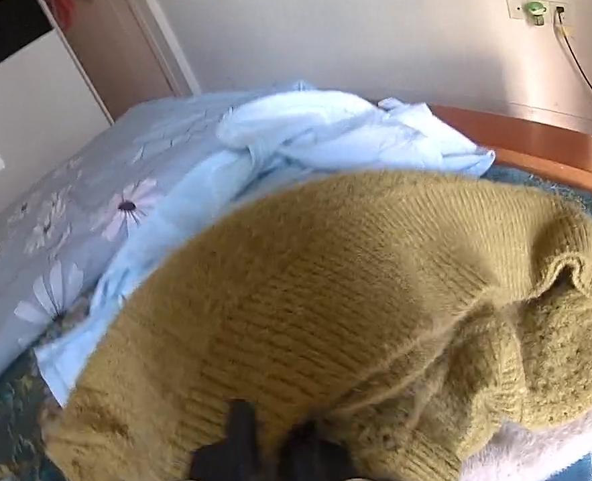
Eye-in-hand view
1. Which of pixel (452, 465) and pixel (536, 316) is at the greater distance from the camera?
A: pixel (452, 465)
B: pixel (536, 316)
B: pixel (536, 316)
2. Which of pixel (195, 351) and pixel (493, 82) is at the greater distance from the camera?
A: pixel (493, 82)
B: pixel (195, 351)
A: pixel (493, 82)
3. Which of pixel (72, 31) and pixel (39, 21) is at the greater distance from the camera?
A: pixel (39, 21)
B: pixel (72, 31)
B: pixel (72, 31)
4. For this image, is pixel (326, 464) less than 4.4 cm away from the camera?
A: No
B: Yes
A: No
